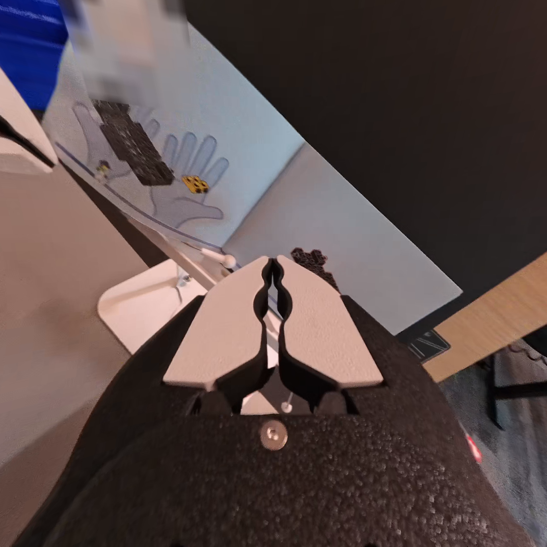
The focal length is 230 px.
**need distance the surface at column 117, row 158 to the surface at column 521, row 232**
Somewhere around 232 mm.

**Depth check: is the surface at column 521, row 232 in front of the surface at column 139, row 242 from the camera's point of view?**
Yes.

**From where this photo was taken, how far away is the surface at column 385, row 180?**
Roughly 131 mm from the viewpoint.

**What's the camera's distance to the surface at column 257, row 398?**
Depth: 311 mm.

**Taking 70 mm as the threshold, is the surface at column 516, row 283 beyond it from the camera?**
Yes.

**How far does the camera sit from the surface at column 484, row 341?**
Roughly 148 mm from the viewpoint.

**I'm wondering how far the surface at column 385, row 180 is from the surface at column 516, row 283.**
Somewhere around 90 mm.

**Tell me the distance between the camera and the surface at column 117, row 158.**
Around 143 mm.

